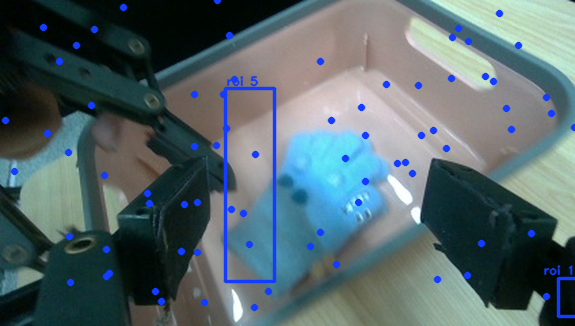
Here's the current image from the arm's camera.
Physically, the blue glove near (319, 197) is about 5.2in in length.
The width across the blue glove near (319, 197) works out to 3.1in.
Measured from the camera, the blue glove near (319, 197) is 8.8in away.
